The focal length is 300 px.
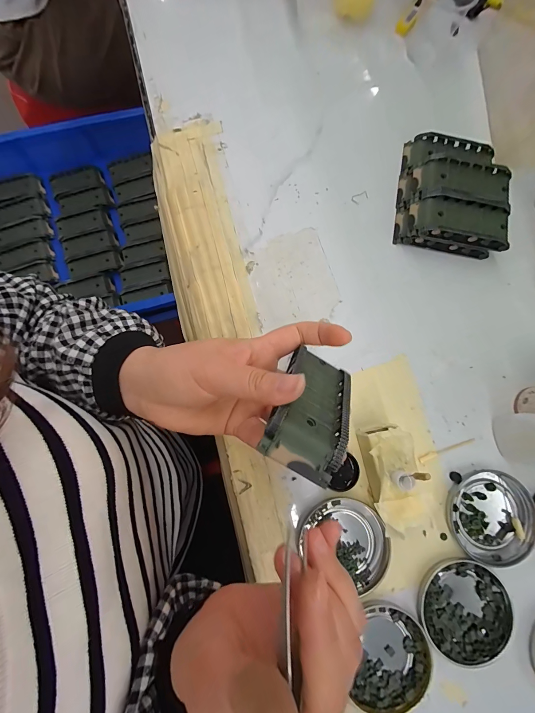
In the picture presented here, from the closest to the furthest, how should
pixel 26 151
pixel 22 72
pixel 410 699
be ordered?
pixel 410 699, pixel 26 151, pixel 22 72

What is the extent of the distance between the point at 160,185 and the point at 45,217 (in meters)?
0.388

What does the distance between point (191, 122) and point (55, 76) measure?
0.552 metres

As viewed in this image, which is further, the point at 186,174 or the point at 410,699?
the point at 186,174

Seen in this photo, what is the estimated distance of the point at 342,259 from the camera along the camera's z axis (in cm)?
31.9

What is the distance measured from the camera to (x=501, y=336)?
1.009ft

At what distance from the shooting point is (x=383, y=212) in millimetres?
328

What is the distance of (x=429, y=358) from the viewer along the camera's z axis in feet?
0.992

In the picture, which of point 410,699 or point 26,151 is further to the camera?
point 26,151

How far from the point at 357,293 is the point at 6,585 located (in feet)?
1.080

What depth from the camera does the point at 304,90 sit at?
36.2 cm

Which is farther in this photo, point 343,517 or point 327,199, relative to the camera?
point 327,199

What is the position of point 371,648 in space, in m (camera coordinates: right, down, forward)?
(0.090, 0.251, 0.254)

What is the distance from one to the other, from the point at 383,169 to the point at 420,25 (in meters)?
0.216

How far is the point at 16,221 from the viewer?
55.3 centimetres

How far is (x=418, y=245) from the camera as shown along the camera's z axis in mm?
319

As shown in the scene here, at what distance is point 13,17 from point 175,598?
915mm

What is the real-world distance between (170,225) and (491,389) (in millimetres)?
371

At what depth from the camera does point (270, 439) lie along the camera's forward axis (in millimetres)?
156

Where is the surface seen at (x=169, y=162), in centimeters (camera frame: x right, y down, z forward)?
(-11.0, -21.7, 33.2)

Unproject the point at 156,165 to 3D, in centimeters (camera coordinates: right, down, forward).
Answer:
(-12.7, -22.0, 34.0)

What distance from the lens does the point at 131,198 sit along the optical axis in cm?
56.8

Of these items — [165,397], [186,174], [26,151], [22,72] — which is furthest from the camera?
[22,72]
